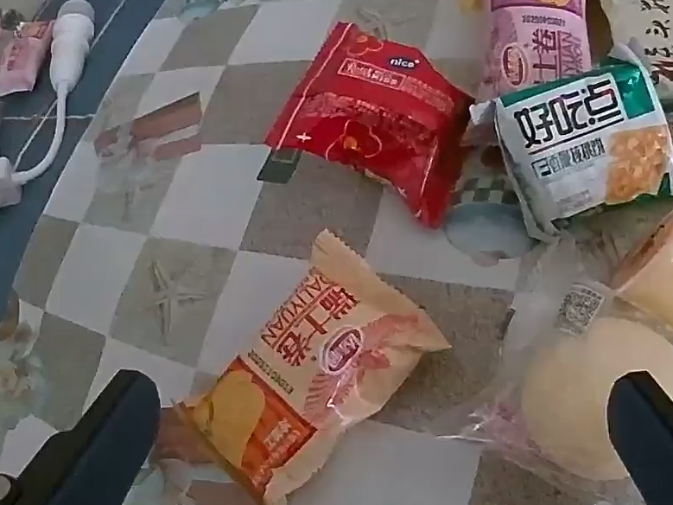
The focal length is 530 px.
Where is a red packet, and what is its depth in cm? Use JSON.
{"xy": [374, 123], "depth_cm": 21.6}
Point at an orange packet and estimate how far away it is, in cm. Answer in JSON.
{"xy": [309, 373], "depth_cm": 17.4}
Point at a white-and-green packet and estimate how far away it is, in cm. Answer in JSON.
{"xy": [589, 149], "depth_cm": 18.4}
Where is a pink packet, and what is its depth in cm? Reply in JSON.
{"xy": [529, 19], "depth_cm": 21.0}
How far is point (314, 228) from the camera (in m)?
0.244
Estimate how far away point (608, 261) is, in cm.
19.6
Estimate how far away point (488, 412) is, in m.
0.183
